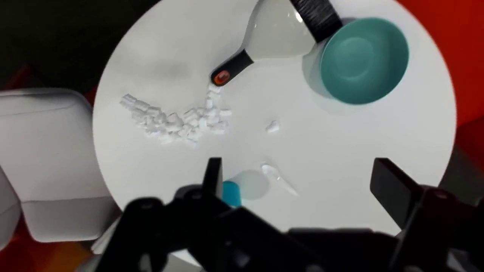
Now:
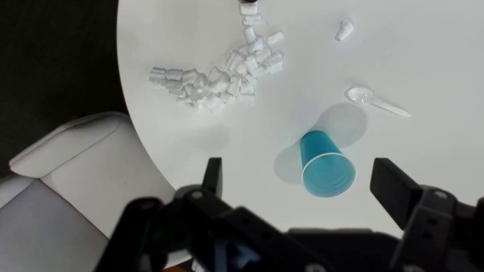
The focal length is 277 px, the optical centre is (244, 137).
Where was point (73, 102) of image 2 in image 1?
[30, 53]
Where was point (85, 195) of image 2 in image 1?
[11, 152]
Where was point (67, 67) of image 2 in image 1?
[38, 20]
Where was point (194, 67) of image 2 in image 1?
[159, 106]
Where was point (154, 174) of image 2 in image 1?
[89, 157]
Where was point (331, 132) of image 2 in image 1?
[241, 186]
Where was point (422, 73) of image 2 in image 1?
[312, 171]
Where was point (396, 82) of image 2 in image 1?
[295, 171]
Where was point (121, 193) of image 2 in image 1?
[48, 162]
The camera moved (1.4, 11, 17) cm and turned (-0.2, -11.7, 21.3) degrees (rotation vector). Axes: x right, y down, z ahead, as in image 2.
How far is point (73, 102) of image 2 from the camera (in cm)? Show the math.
Same point in image 1: (30, 53)
Lens distortion: small
Corrected for the turn = (30, 53) rotated by (0.2, 11.7, -21.3) degrees = (95, 126)
Disparity in y = 126 - 102 = 24 px
Pixels from centre = 126 - 137 = -11 px
Depth = (focal length · move down - pixels from centre · move ahead) / disparity = (277 · 11 - (-11) · 17) / 24 = (3047 - (-187)) / 24 = 3234 / 24 = 134.8 cm
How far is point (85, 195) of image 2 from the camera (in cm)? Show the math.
Same point in image 1: (11, 152)
Lens distortion: small
Corrected for the turn = (11, 152) rotated by (0.2, 11.7, -21.3) degrees = (111, 213)
Disparity in x = 111 - 85 = 26 px
Pixels from centre = 111 - 244 = -133 px
Depth = (focal length · move right - pixels from centre · move ahead) / disparity = (277 · 1.4 - (-133) · 17) / 26 = (387.8 - (-2261)) / 26 = 2648.8 / 26 = 101.9 cm
